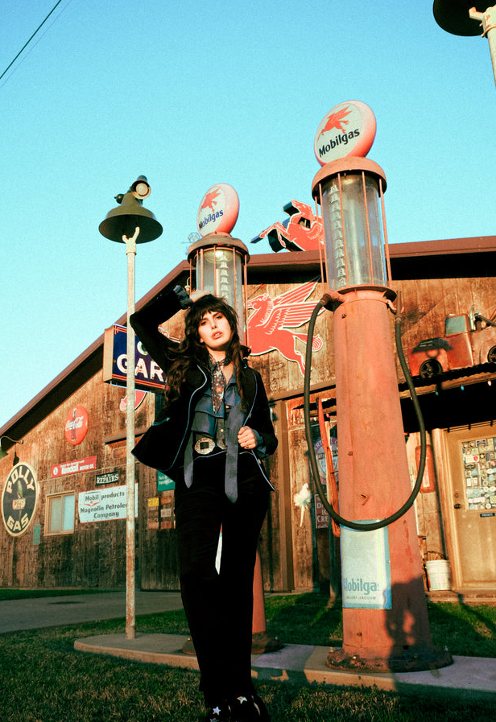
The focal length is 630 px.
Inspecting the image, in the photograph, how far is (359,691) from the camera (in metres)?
3.50

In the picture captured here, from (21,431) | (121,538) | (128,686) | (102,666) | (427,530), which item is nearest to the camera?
(128,686)

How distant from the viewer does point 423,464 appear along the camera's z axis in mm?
3685

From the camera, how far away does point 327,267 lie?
514 cm

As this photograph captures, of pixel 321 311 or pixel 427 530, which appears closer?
pixel 427 530

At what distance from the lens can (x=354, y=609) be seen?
417 centimetres

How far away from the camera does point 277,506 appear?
1213 cm

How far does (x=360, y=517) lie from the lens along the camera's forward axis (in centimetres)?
427

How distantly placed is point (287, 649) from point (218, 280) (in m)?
3.21

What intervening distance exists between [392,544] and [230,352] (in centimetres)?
197

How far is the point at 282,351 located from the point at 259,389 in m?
9.92

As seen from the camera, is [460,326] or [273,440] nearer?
[273,440]

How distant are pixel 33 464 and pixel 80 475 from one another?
3371 mm

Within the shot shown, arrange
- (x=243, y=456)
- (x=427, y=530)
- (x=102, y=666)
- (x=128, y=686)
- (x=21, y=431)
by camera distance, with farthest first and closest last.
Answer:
1. (x=21, y=431)
2. (x=427, y=530)
3. (x=102, y=666)
4. (x=128, y=686)
5. (x=243, y=456)

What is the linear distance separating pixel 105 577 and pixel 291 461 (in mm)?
7072

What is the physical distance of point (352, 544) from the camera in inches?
169

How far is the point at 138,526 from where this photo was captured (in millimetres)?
15149

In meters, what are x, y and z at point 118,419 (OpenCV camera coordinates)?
(-3.53, 1.60, 17.17)

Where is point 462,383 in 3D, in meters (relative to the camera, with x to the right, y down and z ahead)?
(3.02, 0.32, 8.88)

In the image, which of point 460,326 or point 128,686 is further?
point 460,326

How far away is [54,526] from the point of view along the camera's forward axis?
18840mm

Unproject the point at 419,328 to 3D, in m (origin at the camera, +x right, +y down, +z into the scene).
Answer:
(2.98, -0.56, 10.96)

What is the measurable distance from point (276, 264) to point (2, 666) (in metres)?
9.26
